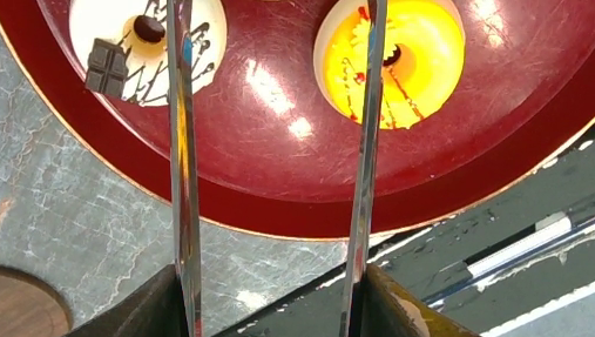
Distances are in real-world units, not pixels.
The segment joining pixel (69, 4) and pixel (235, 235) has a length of 15.7 cm.
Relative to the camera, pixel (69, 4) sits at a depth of 23.3 cm.
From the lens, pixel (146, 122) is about 26.7 cm away.
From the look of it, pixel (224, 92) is 26.2 cm from the camera.
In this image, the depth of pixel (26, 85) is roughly 25.4 cm.
